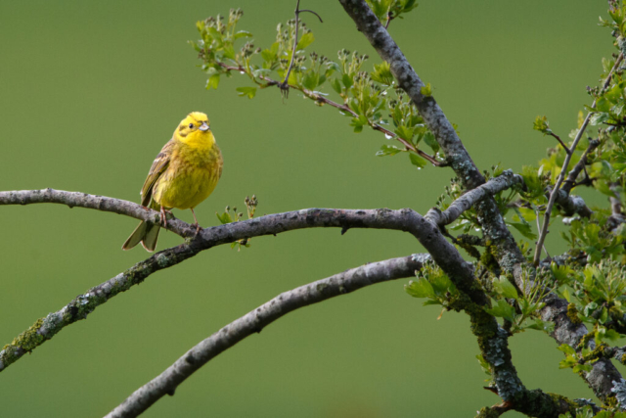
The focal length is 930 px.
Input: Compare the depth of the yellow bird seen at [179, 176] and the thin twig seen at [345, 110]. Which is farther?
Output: The yellow bird.
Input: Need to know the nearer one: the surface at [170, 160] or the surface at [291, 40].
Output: The surface at [291, 40].
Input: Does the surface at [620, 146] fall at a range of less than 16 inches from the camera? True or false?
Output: False.
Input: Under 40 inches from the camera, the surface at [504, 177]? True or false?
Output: True.
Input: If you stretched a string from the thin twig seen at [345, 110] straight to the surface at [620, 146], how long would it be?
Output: Approx. 9.0 inches.
